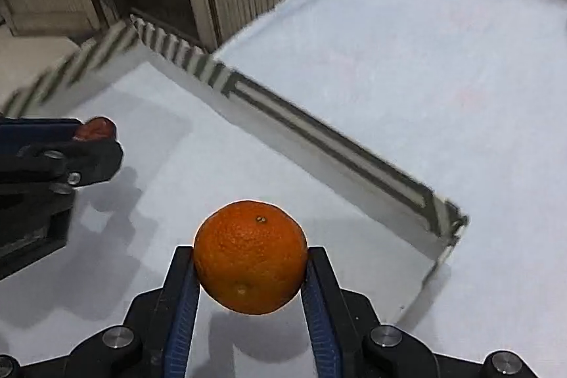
**What's the camera depth reading for the brown round fruit seen at (x=248, y=253)?
A: 6.7 inches
B: 1.6 inches
C: 4.2 inches
D: 2.6 inches**
C

**What's the minimum gripper opening that fits around the brown round fruit seen at (x=248, y=253)?
A: 0.8 inches
B: 1.3 inches**
B

